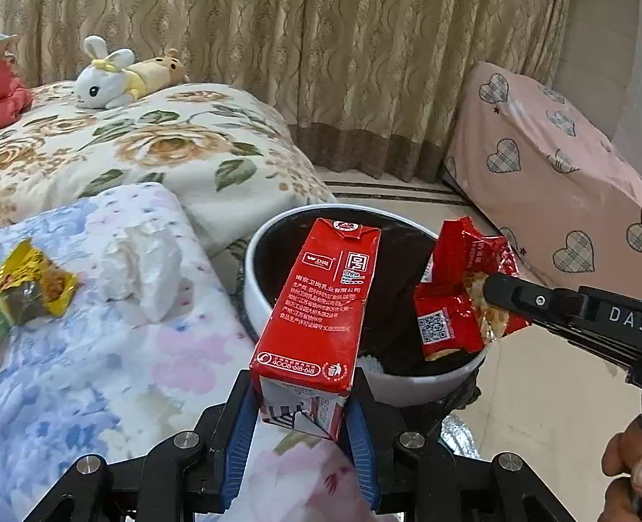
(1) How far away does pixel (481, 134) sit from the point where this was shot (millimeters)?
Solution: 1539
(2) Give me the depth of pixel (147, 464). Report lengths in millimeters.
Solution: 59
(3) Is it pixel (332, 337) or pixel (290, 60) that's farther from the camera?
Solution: pixel (290, 60)
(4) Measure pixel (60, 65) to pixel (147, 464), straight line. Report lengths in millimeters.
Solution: 1725
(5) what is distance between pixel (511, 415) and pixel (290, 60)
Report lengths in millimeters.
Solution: 1576
